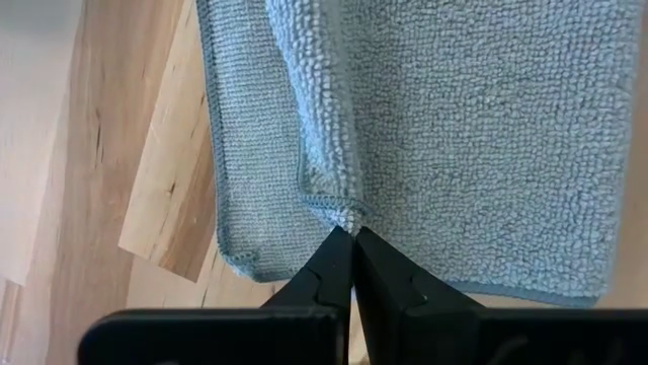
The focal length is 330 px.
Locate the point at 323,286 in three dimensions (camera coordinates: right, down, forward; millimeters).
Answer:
(-1, 20, 65)

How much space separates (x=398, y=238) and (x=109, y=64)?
0.14 metres

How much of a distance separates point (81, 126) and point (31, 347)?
13.3cm

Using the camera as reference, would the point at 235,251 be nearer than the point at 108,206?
Yes

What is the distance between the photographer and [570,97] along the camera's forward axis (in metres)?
0.11

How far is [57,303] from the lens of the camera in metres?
0.17

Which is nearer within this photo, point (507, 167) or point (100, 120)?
point (507, 167)

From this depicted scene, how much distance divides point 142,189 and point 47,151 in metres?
0.05

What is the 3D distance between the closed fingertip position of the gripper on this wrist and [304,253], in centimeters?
3.0

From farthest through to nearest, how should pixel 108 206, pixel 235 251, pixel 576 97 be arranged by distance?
pixel 108 206 > pixel 235 251 > pixel 576 97

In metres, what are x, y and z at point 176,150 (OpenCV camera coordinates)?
(-0.068, -0.016, 0.148)

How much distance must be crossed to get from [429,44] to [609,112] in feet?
0.21

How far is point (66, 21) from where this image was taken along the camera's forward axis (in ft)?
0.47

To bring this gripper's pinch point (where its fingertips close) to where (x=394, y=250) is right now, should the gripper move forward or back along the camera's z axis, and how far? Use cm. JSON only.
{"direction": "back", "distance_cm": 2.5}

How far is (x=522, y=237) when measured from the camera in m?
0.12

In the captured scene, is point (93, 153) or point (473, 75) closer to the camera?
point (473, 75)

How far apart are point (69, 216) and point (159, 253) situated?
5.0 centimetres

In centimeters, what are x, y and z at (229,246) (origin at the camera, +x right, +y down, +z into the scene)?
(-4.1, 2.6, 13.9)

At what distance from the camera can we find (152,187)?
154 mm

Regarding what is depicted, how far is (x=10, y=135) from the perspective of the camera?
0.16 m

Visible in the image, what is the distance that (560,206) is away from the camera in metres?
0.12

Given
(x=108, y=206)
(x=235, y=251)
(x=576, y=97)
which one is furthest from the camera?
(x=108, y=206)

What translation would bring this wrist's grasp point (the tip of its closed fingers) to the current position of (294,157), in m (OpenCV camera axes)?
(-0.023, -0.030, 0.019)

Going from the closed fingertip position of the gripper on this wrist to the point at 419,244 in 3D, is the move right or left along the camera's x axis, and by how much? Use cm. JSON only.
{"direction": "right", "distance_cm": 2.5}

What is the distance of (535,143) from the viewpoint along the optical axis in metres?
0.11

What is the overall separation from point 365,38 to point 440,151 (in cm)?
4.9

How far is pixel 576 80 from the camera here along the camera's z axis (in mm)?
109
